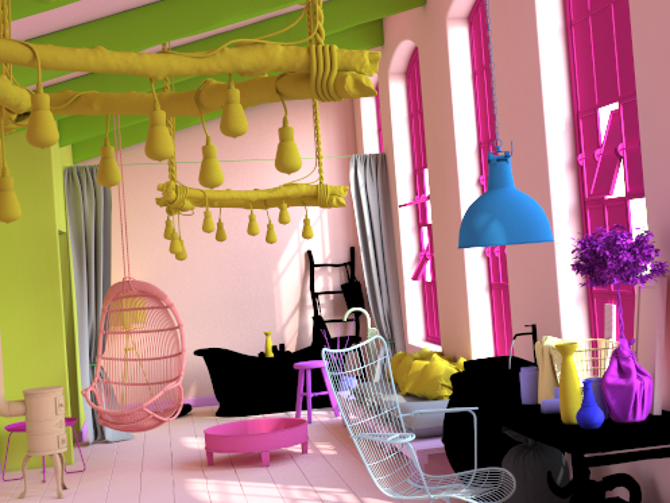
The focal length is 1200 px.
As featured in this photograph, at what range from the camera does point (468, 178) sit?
32.4 feet

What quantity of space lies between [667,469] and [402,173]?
673cm

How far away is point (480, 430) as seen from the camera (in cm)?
770

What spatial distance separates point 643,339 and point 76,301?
744 centimetres

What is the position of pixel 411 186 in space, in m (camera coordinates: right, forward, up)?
(0.81, 12.46, 0.68)

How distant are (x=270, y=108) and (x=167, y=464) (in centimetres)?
540

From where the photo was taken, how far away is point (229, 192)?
9.61m

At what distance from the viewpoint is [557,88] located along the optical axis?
758 cm

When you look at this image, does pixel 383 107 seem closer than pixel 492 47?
No

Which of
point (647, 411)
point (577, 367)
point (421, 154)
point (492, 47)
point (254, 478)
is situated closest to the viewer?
point (647, 411)

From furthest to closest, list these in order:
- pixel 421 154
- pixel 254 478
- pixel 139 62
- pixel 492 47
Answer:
pixel 421 154 → pixel 254 478 → pixel 492 47 → pixel 139 62

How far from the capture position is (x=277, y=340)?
47.5 feet

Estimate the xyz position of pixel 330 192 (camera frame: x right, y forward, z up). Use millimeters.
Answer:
(-30, 9863, 490)

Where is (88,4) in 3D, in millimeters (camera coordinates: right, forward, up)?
(-1540, 7562, 1547)

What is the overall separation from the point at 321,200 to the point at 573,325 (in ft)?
9.65

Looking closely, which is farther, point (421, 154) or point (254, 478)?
point (421, 154)

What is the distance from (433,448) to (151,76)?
485 centimetres

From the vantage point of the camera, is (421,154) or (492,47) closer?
(492,47)

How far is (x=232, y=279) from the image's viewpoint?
14.4 m

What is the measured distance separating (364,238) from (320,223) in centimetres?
186

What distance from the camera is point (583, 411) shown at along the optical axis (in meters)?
5.53

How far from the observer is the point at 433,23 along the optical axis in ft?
33.7

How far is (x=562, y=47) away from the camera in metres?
7.59
